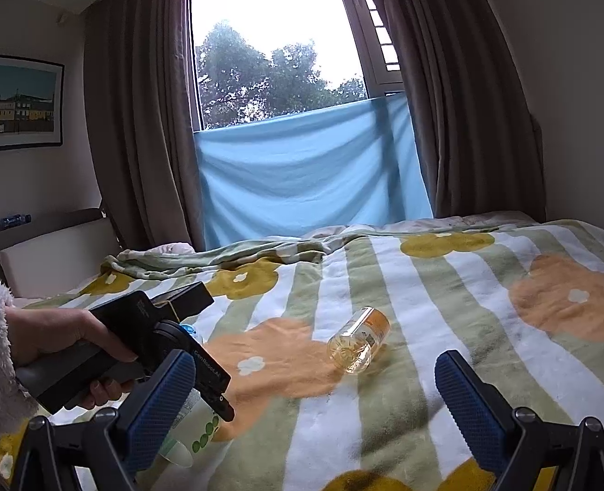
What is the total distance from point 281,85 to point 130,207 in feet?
3.10

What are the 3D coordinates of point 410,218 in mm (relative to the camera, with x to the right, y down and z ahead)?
(512, -134, 1284)

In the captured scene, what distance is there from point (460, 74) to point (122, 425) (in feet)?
4.45

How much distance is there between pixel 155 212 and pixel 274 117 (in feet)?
2.33

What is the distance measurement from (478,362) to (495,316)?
0.10m

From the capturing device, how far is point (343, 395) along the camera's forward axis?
0.29m

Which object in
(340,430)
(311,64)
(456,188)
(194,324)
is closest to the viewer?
(340,430)

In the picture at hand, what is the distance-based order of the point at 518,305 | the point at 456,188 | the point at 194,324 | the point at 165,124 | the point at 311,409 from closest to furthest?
1. the point at 311,409
2. the point at 518,305
3. the point at 194,324
4. the point at 456,188
5. the point at 165,124

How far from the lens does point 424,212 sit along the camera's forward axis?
124.8cm

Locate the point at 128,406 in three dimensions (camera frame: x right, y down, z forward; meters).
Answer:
(-0.056, 0.049, 0.068)

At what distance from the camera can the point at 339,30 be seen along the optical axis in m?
1.16

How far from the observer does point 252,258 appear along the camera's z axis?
865mm

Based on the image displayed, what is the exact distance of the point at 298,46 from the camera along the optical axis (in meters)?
1.20

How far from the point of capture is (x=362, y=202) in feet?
4.25

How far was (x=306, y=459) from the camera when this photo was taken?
20.2 centimetres

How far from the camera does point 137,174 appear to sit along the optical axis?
117.1 centimetres

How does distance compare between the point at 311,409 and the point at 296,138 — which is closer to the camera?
the point at 311,409

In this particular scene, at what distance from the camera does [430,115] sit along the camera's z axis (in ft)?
3.32

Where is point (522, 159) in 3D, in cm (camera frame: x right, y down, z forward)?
(94.3, -40.1, 93.5)

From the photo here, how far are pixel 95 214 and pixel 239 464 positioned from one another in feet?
4.73

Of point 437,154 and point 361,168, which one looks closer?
point 437,154

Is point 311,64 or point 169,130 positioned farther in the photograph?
point 311,64

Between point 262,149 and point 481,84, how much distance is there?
41.40 inches
